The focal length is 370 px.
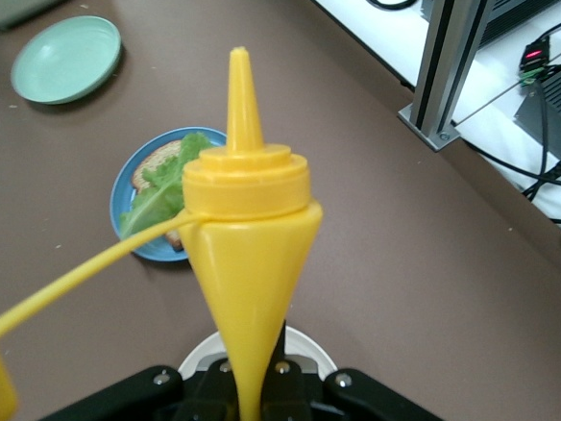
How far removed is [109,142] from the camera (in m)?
0.59

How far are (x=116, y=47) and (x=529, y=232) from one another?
68.6 centimetres

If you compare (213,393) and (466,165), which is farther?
(466,165)

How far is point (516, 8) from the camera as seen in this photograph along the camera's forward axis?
0.50 m

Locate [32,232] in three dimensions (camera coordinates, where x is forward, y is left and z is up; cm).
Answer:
(54.7, 36.2, -3.1)

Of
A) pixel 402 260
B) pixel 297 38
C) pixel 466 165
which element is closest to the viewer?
pixel 402 260

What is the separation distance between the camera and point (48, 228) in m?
0.55

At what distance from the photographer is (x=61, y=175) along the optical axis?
58.2cm

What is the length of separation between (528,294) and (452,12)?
301 mm

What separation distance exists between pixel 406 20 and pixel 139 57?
1.513 ft

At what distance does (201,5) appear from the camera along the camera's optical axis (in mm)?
690

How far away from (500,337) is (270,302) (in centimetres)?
38.0

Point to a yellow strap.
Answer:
(65,285)

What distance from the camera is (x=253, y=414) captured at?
4.41 inches

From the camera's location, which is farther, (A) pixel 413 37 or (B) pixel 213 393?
(A) pixel 413 37

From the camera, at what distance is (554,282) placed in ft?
1.29

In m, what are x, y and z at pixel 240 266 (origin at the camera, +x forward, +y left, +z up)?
(0.100, 0.011, -0.015)

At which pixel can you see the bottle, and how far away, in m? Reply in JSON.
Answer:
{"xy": [251, 223], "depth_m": 0.098}

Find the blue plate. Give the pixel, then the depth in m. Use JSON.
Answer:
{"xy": [125, 189], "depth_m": 0.527}

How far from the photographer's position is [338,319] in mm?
421
